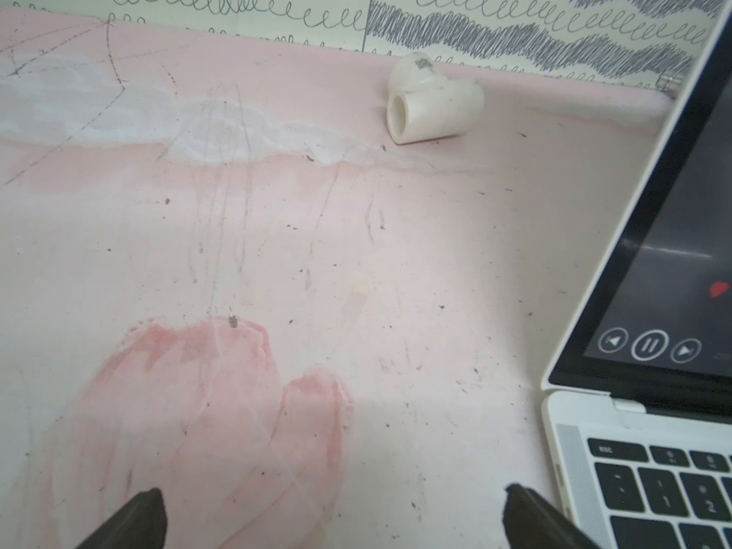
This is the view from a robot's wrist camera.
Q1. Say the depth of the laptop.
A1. 164 mm

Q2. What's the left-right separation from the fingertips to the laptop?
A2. Right 167 mm

